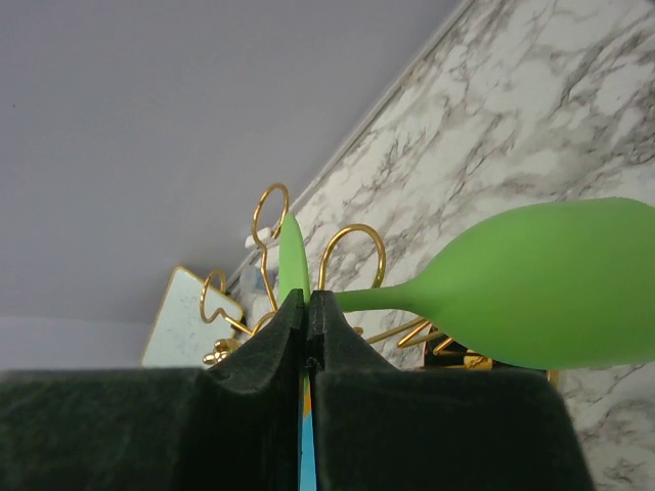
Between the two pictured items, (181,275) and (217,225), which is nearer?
(217,225)

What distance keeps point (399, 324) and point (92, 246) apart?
653mm

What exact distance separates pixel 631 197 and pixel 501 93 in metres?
0.22

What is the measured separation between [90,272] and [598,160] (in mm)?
950

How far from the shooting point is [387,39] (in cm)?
64.4

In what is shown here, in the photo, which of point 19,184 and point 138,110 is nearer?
point 138,110

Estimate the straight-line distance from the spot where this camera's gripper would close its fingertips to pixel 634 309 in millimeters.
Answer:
123

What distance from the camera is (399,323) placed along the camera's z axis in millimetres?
574

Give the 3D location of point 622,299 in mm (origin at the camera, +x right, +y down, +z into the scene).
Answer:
(112, 20, 152)

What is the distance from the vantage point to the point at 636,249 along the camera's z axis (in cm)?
15.3

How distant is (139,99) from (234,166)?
7.93 inches

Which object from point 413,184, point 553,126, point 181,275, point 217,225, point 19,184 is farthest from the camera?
point 181,275

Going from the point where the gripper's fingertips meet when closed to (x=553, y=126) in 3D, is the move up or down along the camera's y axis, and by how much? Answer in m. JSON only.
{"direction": "up", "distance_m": 0.158}

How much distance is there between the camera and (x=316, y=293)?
5.44 inches

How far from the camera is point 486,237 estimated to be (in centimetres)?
17.6

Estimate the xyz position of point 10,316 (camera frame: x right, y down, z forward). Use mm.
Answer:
(-734, 160, 917)

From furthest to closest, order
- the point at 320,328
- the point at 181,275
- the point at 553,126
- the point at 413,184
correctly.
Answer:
the point at 181,275
the point at 413,184
the point at 553,126
the point at 320,328

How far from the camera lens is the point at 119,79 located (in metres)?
0.58

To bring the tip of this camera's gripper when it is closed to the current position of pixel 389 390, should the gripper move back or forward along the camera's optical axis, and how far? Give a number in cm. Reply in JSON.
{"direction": "back", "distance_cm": 11.6}

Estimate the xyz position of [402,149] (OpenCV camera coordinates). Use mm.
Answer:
(117, -156, 645)

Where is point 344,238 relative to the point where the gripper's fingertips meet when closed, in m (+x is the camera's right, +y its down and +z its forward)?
(0.033, -0.033, 0.562)

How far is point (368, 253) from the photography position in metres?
0.65

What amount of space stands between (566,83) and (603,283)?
40.2cm

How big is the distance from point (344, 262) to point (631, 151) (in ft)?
1.40

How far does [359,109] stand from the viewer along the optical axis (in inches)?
29.10

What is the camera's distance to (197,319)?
94.2cm

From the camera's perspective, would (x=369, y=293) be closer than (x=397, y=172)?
Yes
